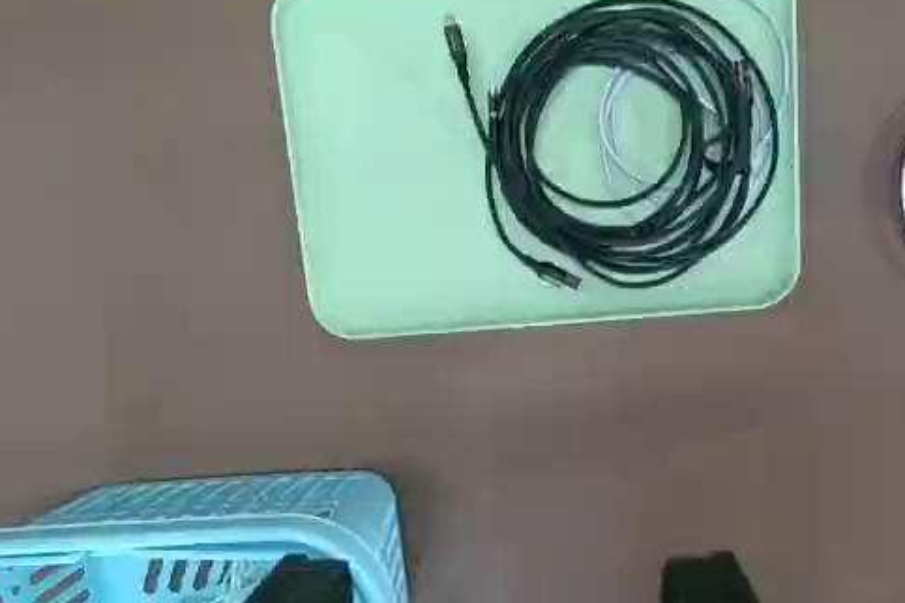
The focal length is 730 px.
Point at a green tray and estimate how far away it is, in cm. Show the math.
Position in the image: (368, 163)
Edge pixels: (289, 160), (797, 120)
Apparent size = sqrt((797 - 289)**2 + (160 - 120)**2) = 510 px
Physical size ~ 38.2 cm
Distance from the camera = focal length * physical size / apparent size = 730 * 38.2 / 510 = 54.7 cm
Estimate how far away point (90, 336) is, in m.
0.572
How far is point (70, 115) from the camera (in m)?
0.540
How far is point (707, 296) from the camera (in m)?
0.565
